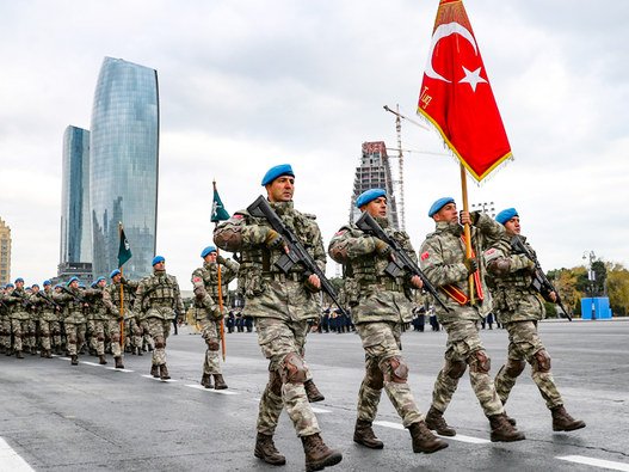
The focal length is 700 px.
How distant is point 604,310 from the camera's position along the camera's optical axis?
64.7 meters

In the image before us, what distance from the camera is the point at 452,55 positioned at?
24.2 feet

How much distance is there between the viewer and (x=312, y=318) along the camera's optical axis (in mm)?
5579

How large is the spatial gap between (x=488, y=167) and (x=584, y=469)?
3.44 meters

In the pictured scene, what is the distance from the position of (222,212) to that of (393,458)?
9115 millimetres

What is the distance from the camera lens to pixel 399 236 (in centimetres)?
634

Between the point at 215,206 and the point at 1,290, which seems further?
the point at 1,290

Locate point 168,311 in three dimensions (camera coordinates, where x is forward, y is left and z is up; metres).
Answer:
(13.18, 2.70, -1.40)

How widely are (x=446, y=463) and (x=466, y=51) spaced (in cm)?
435

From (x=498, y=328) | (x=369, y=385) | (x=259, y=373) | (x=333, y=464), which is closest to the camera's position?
(x=333, y=464)

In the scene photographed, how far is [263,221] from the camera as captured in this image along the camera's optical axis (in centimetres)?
565

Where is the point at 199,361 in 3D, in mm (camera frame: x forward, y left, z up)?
(17197, 2775, -3041)

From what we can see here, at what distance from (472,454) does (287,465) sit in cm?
140

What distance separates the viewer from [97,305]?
1892 centimetres

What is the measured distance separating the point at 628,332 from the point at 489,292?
21.1 meters

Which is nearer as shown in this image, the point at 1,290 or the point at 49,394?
the point at 49,394

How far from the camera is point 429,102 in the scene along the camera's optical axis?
24.6 feet

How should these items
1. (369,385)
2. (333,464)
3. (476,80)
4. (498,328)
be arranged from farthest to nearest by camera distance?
(498,328) > (476,80) > (369,385) > (333,464)

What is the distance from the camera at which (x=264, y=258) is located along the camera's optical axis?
5601 millimetres

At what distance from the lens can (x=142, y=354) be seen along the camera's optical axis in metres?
20.7

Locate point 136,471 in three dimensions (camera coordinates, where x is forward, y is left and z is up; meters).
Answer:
(5.09, 1.27, -1.68)

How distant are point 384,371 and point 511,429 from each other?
1.15 m

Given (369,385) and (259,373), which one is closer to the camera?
(369,385)
